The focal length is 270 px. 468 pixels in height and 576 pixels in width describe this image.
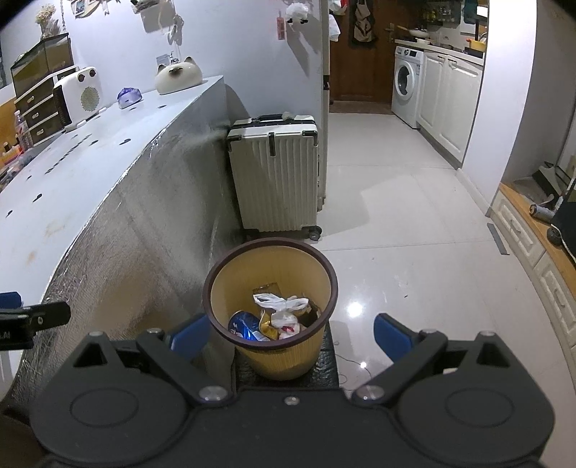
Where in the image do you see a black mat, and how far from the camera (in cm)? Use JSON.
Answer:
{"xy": [329, 364], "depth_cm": 63.3}

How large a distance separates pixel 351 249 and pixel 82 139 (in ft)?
3.819

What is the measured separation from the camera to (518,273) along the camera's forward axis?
104.2 cm

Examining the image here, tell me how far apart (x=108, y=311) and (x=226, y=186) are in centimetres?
78.2

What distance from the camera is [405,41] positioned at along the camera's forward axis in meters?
1.928

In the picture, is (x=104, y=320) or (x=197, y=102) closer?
(x=104, y=320)

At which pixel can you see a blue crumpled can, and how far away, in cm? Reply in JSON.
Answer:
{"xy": [243, 324], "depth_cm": 52.6}

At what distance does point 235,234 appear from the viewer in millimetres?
1101

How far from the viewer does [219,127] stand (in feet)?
2.787

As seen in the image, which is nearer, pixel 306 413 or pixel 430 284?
pixel 306 413

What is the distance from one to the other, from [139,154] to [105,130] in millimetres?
373

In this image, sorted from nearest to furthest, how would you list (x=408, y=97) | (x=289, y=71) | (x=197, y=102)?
1. (x=197, y=102)
2. (x=289, y=71)
3. (x=408, y=97)

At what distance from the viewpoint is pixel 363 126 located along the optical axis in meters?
2.318

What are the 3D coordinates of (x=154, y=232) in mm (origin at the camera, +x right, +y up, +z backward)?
(-246, 31, -426)

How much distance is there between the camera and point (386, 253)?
3.932 ft

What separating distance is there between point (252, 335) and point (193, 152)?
1.534 feet

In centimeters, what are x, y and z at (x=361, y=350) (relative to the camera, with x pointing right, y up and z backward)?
(23.9, -35.7, -88.9)

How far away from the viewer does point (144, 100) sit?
2.492 feet

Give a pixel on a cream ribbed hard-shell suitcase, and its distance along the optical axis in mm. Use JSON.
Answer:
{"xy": [275, 176], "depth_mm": 1031}

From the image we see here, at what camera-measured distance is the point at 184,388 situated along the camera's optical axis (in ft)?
0.183

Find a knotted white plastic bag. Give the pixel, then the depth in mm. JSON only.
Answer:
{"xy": [283, 306], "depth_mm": 538}
